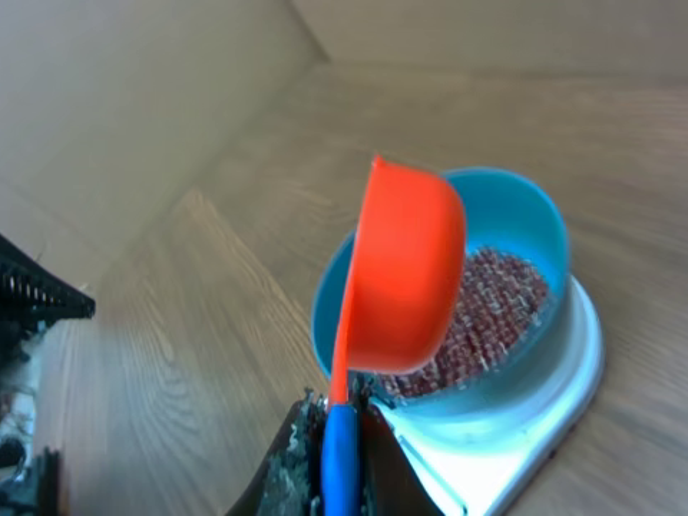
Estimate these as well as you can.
- Relative to the gripper, how far over to the left or right is the blue bowl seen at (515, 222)? A rough figure will do.
- right by 4 in
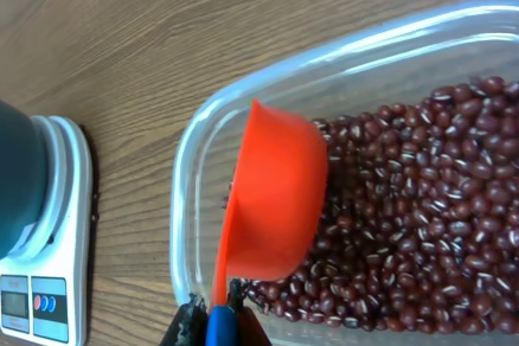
- Relative to the gripper, how far over to the left or right is the scale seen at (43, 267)? A rough figure will do.
- left by 7 in
